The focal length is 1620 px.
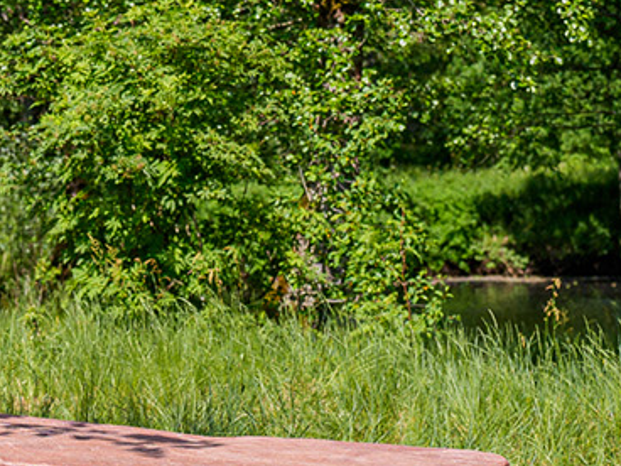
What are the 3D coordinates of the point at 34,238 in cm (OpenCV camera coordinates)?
(-267, 6, 1549)

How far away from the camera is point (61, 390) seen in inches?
357

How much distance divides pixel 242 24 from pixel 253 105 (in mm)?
608

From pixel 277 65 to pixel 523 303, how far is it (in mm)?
13961

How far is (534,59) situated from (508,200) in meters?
18.6

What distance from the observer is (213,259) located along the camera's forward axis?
10836 millimetres

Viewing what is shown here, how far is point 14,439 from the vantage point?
240 inches

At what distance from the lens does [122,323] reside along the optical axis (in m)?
10.7

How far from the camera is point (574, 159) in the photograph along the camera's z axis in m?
29.4

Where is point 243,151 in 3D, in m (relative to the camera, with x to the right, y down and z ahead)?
(-0.45, -0.55, 10.79)

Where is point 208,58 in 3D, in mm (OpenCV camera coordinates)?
(-698, -1188, 10946)

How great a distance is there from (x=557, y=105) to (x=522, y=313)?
13.8 ft

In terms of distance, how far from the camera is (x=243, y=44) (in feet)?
36.4

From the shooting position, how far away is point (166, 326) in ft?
33.2

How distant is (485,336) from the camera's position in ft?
39.6

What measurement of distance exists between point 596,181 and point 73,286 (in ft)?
68.3

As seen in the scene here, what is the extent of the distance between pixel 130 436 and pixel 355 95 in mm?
5542

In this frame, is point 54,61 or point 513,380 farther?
point 54,61

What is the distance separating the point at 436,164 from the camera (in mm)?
35101
